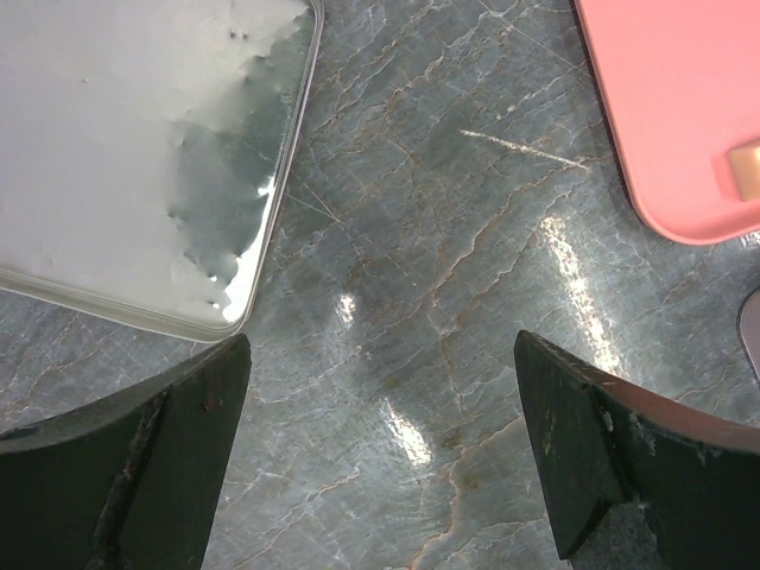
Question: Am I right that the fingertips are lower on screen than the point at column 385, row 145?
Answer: Yes.

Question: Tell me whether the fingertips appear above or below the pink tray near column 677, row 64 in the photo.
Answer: Below.

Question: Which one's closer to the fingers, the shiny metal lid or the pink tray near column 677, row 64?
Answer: The shiny metal lid.

